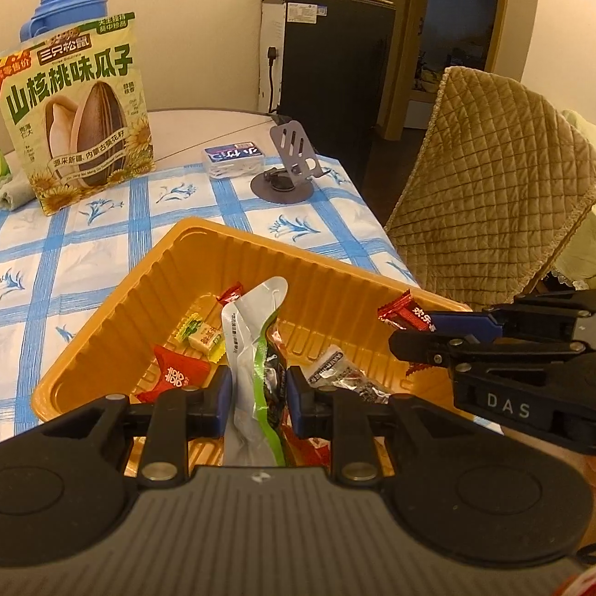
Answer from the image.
is the orange plastic tray seen at (x=333, y=299) left or right of the big sunflower seed bag seen at (x=68, y=90) in this picture?
Answer: right
Getting the orange plastic tray seen at (x=333, y=299) to the small box seen at (x=234, y=160) means moving it which way on screen, right or left?
Answer: left
Relative to the orange plastic tray seen at (x=333, y=299), is the small box seen at (x=234, y=160) closer to or farther from the camera?
Answer: farther
If the orange plastic tray seen at (x=333, y=299) were slid to the big sunflower seed bag seen at (x=68, y=90), which way would it move in the image, down or up?
Answer: up
With the orange plastic tray seen at (x=333, y=299) as the fixed target, is the small box seen at (x=234, y=160) moved down or up in the image?
Answer: down
